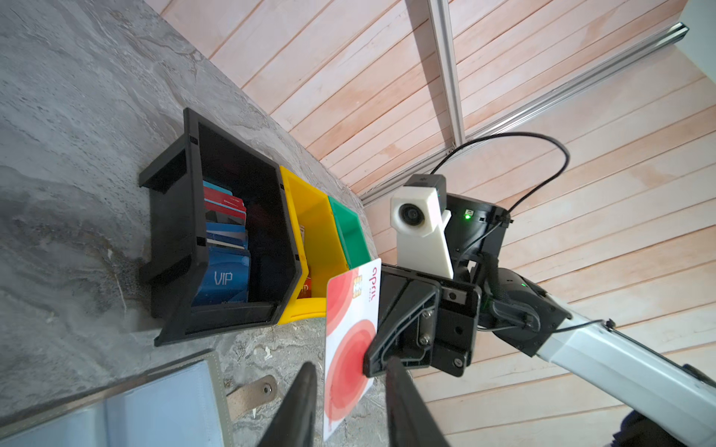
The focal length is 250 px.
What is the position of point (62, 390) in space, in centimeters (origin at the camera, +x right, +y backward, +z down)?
(-17.6, -15.3, 9.1)

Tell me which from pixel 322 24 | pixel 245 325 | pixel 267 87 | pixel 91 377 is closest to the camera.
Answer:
pixel 91 377

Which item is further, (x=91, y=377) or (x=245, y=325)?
(x=245, y=325)

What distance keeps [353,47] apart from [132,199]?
467 millimetres

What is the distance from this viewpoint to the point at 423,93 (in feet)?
2.121

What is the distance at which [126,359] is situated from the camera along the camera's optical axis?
7.26 inches

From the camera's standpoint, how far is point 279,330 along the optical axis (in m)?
0.327

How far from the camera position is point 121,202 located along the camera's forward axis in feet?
0.725

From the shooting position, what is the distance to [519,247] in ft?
2.373

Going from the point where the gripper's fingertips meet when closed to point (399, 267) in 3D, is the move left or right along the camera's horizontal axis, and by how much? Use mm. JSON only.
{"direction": "right", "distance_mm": 46}

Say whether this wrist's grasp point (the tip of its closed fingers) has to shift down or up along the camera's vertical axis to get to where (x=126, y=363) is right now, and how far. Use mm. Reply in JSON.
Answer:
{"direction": "down", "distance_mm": 40}

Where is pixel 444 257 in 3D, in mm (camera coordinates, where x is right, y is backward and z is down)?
(79, -210, 21)

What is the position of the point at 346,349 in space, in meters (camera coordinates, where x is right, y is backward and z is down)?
(-0.002, -0.141, 0.062)

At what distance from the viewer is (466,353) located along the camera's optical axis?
20.2 cm

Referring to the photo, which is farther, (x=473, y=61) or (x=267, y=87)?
(x=473, y=61)

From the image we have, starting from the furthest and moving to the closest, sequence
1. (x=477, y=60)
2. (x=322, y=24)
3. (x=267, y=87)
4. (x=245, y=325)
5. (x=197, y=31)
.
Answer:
(x=477, y=60) > (x=267, y=87) > (x=322, y=24) > (x=197, y=31) > (x=245, y=325)

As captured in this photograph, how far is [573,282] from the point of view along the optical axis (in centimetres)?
65.4

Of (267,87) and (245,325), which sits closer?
(245,325)

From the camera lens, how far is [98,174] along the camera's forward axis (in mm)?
215

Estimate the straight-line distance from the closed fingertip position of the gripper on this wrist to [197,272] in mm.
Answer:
139

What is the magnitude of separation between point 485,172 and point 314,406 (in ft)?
2.869

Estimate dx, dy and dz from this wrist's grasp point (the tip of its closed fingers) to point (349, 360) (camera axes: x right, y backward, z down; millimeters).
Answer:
(0, -51, 19)

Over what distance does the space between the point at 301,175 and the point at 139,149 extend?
0.319m

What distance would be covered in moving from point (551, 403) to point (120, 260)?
2.889ft

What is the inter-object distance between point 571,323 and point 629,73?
833mm

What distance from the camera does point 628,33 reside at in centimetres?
65.5

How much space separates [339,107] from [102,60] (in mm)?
434
